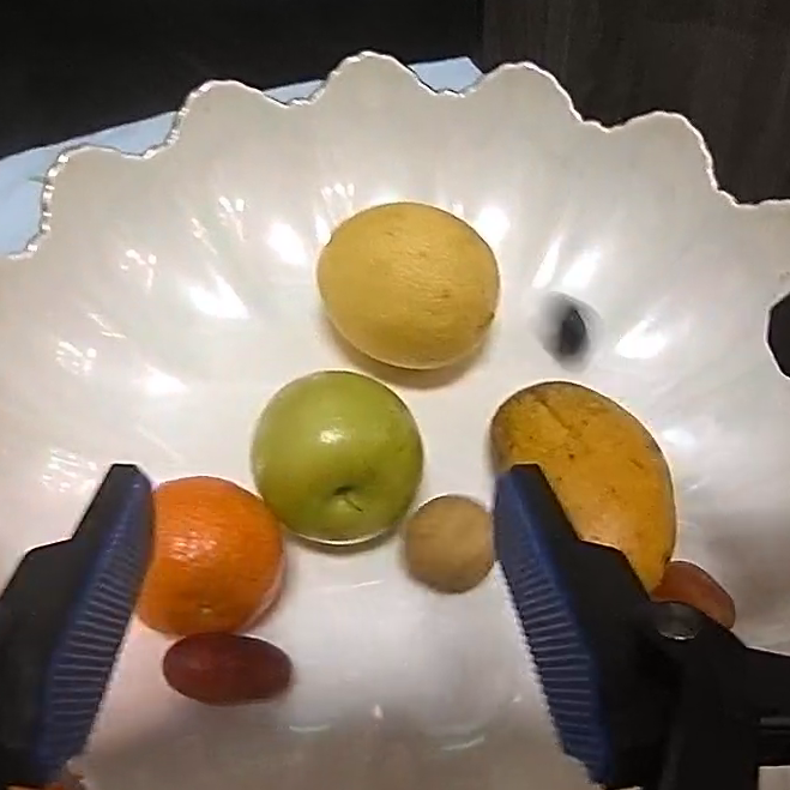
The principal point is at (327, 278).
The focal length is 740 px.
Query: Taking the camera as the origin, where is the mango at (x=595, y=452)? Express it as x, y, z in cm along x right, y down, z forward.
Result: (7.3, 4.4, 18.6)
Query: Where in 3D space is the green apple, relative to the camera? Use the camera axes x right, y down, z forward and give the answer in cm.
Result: (0.3, 4.0, 18.6)
